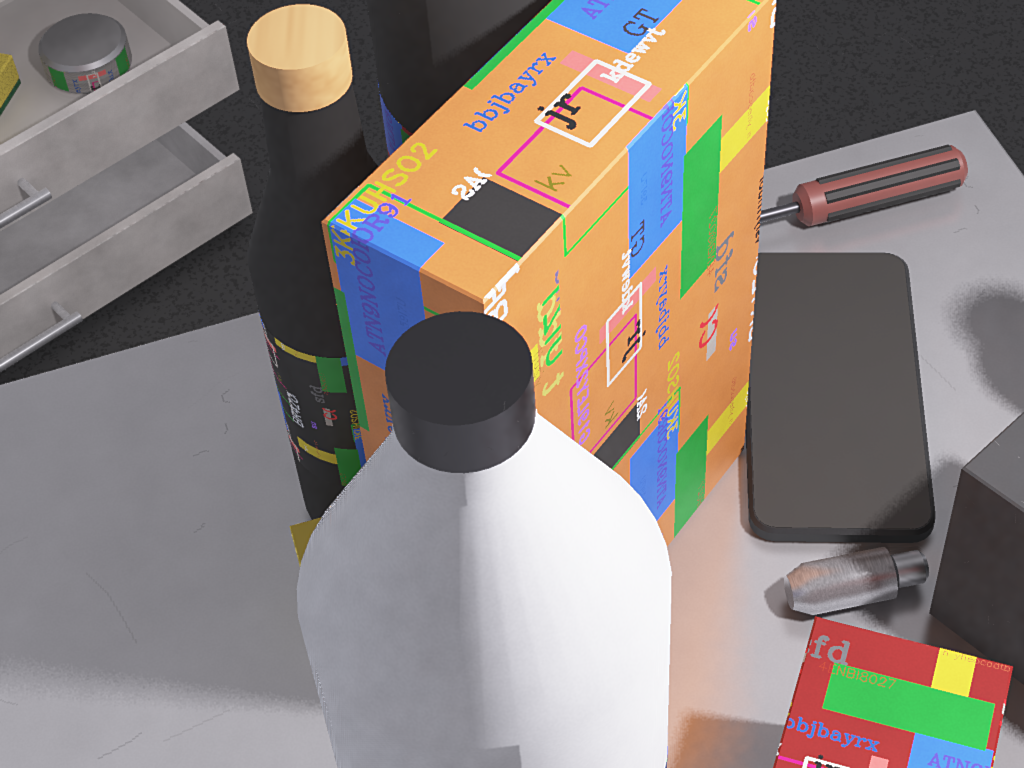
* **spatial distance the box @ (585,232) to point (467,39):** 0.104 meters.
* **range to the phone @ (836,402):** 0.753 meters.
* **camera depth of the plug @ (853,579):** 0.688 meters.
* **additional distance the screwdriver @ (875,186) beyond the box @ (585,232):** 0.282 meters.
* **measured distance the screwdriver @ (875,186) to the phone @ (836,402):** 0.114 meters.
* **range to point (31,329):** 1.847 meters.
* **spatial distance point (335,540) to the plug @ (853,579):** 0.314 meters.
* **point (662,213) distance to camera:** 0.573 meters.
